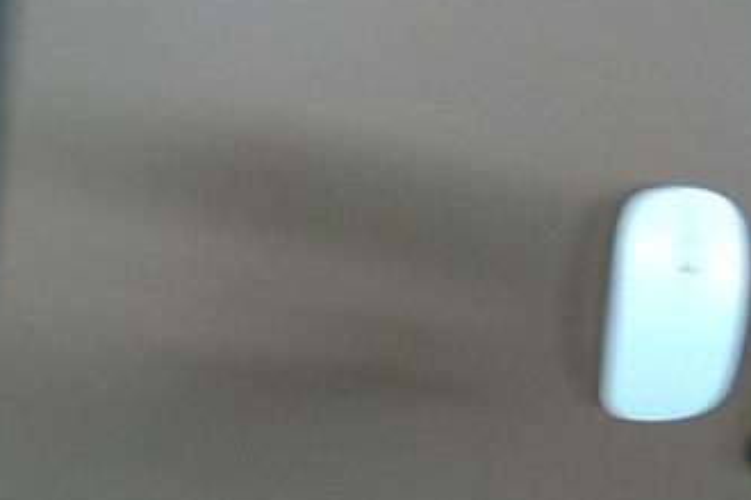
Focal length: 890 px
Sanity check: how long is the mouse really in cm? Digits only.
11.2

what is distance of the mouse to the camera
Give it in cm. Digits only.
40.4

